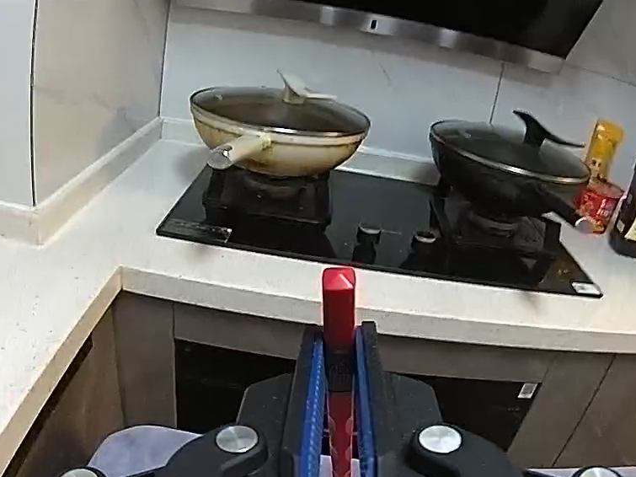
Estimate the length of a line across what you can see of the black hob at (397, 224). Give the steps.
Real span ≈ 72.1 cm
Edge pixels: (182, 195), (565, 248)
Apparent span = √((565 - 182)² + (248 - 195)²) = 387 px
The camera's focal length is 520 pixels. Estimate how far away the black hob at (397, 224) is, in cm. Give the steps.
Depth = focal length · real span / apparent span = 520 · 72.1 / 387 = 96.9 cm
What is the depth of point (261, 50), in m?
1.15
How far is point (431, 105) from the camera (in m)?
1.19
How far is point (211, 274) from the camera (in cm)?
70.0
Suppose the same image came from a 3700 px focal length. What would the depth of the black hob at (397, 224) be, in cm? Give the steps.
Depth = focal length · real span / apparent span = 3700 · 72.1 / 387 = 689.3 cm
